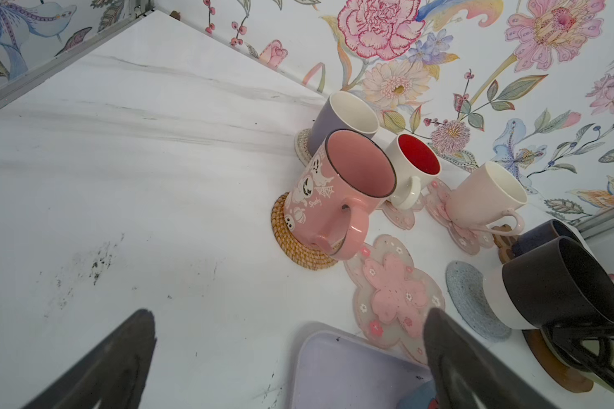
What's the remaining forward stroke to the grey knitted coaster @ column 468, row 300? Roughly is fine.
Around 8 in
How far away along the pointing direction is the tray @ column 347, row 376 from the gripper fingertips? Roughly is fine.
Around 4 in
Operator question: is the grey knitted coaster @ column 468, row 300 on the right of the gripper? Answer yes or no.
Yes
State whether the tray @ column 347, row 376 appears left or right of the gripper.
Right
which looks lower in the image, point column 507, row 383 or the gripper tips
Point column 507, row 383
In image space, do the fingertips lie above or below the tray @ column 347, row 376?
Above
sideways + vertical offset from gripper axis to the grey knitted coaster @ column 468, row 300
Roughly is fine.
Right by 10 in, down by 10 in
